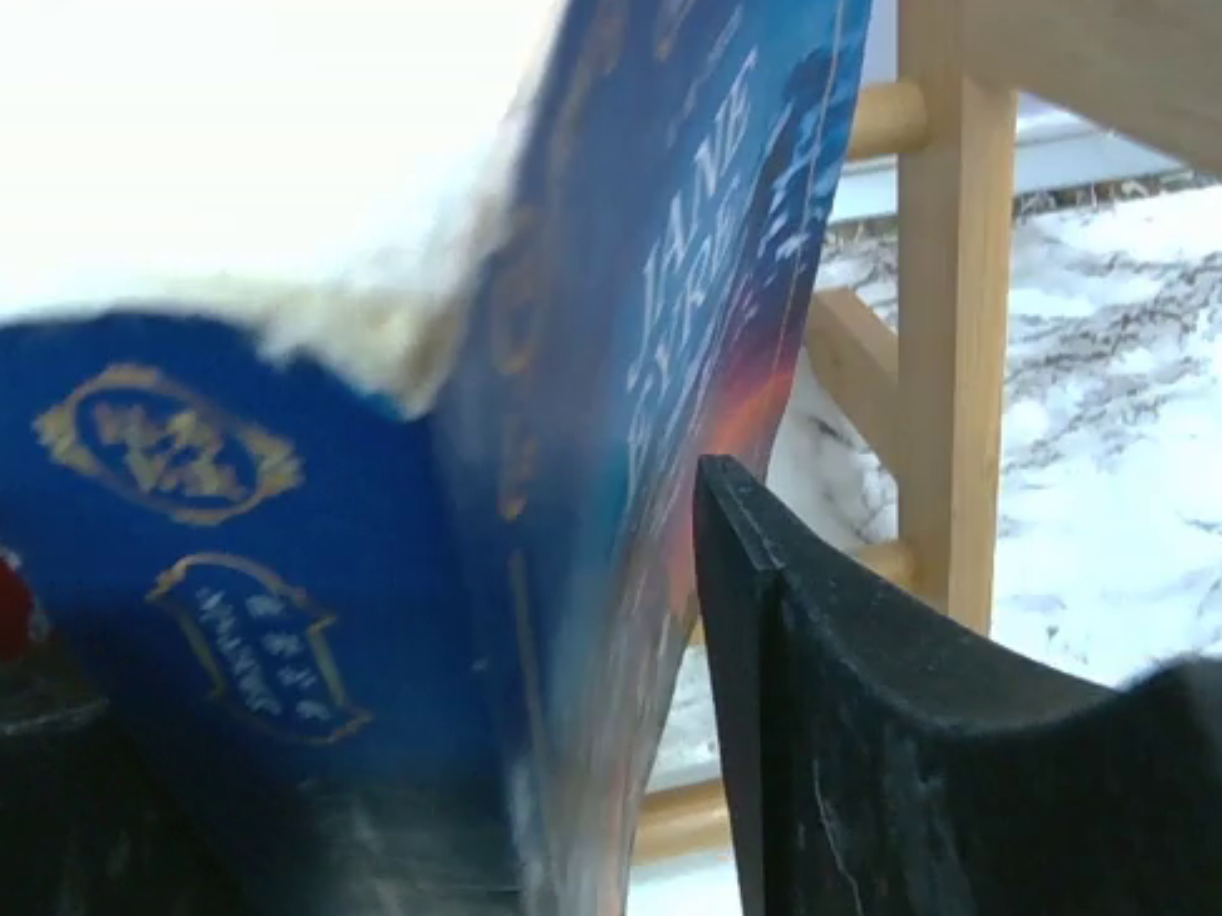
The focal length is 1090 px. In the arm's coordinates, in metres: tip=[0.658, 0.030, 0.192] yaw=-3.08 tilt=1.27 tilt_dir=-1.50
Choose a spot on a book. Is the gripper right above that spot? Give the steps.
Book: at (322, 277)
Where the gripper would land: (535, 475)
Error right in the image: about -0.005 m
Error up in the image: about -0.019 m, ignoring height (the point only appears above the landing spot because of the viewpoint)
Image right, in the arm's axes = (cos(yaw), sin(yaw)) = (cos(-3.08), sin(-3.08)) = (-0.998, -0.062)
Image up, in the arm's axes = (-sin(yaw), cos(yaw)) = (0.062, -0.998)
Move = error right * image right + error up * image up = -0.005 * (-0.998, -0.062) + (-0.019) * (0.062, -0.998) = (0.004, 0.019) m
New position = tip + move = (0.658, 0.030) + (0.004, 0.019) = (0.662, 0.049) m
Length of the move = sqrt(0.004^2 + 0.019^2) = 0.019 m
Lined up (within 0.02 m)? 0.019 < 0.02, so yes
